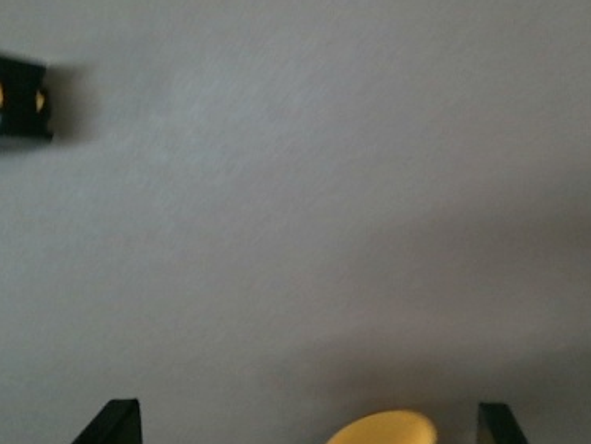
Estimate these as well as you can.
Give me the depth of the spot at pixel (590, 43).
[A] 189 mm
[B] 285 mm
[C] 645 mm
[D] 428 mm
[A] 189 mm
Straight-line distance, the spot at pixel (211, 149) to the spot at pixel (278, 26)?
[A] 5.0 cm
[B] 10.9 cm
[A] 5.0 cm
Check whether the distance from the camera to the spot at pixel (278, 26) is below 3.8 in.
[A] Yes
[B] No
[B] No
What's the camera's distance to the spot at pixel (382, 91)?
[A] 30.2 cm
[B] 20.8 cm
[B] 20.8 cm
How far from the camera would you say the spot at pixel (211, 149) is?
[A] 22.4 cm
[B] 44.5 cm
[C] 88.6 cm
[A] 22.4 cm
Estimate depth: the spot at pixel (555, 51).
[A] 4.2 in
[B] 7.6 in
[B] 7.6 in
